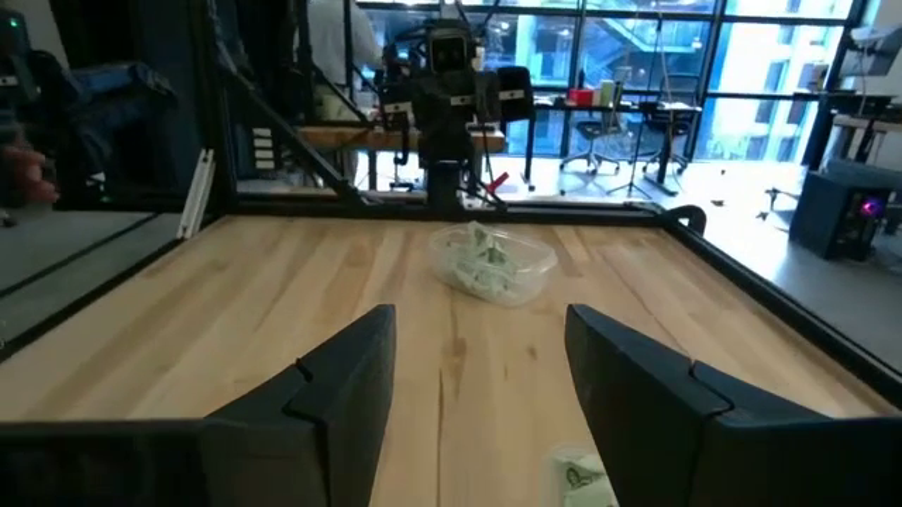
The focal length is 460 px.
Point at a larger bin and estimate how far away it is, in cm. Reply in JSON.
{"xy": [489, 264], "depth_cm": 51.9}
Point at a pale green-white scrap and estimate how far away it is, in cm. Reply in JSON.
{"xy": [578, 472], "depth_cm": 28.8}
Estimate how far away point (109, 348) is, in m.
0.397
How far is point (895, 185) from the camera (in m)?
2.657
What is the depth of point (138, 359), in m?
0.383
